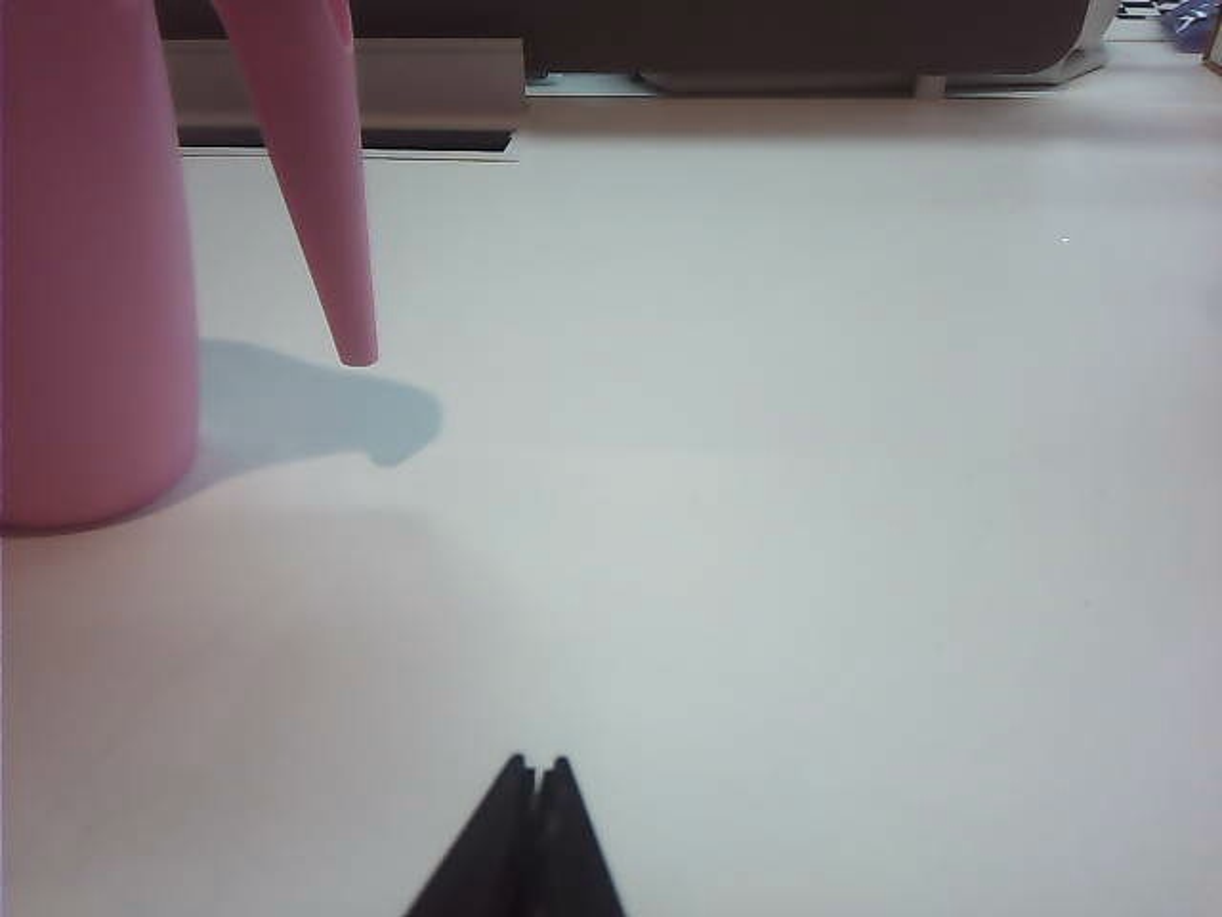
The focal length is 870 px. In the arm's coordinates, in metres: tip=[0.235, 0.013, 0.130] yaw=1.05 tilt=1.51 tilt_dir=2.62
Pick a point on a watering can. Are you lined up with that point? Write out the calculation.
Watering can: pixel (86, 270)
Spot straight below the gripper: below the picture
Gap right in the picture ≈ -0.151 m
Gap up in the picture ≈ 0.182 m
Picture right, in the arm's axes = (cos(yaw), sin(yaw)) = (cos(1.05), sin(1.05)) = (0.498, 0.867)
Picture up, in the arm's axes = (-sin(yaw), cos(yaw)) = (-0.867, 0.498)
Move = gap right × picture right + gap up × picture up = -0.151 × (0.498, 0.867) + 0.182 × (-0.867, 0.498) = (-0.233, -0.040) m
Target = tip + move = (0.235, 0.013) + (-0.233, -0.040) = (0.002, -0.027) m
Distance to move = √((-0.233)² + (-0.040)²) = 0.236 m
Lined up (within 0.02 m)? 0.236 ≥ 0.02, so no
